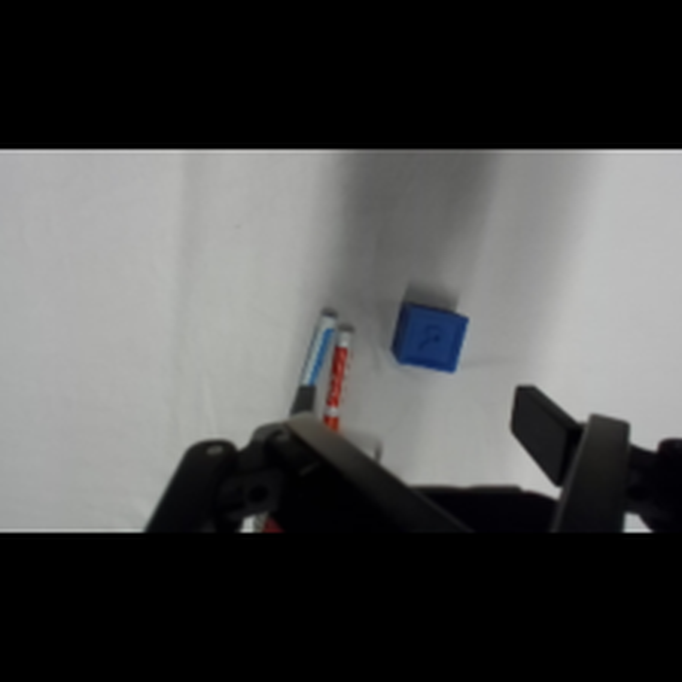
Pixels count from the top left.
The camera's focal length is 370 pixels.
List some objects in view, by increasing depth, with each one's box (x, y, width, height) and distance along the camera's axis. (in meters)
1. blue cube: [393, 304, 76, 70], 0.335 m
2. blue marker: [301, 314, 37, 73], 0.376 m
3. red marker: [323, 329, 30, 103], 0.378 m

